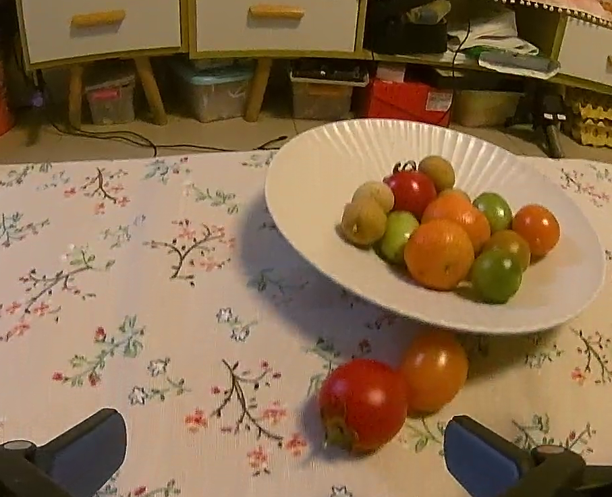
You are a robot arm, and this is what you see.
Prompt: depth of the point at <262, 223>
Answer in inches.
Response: 12.6 inches.

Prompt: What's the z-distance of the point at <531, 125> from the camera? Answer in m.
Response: 1.288 metres.

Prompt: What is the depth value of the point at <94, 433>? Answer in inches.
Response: 4.5 inches.

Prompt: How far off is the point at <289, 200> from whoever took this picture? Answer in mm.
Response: 280 millimetres.

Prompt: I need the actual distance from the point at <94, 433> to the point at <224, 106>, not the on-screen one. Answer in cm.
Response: 113.6 centimetres.

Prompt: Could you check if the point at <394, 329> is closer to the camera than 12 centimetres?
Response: No.

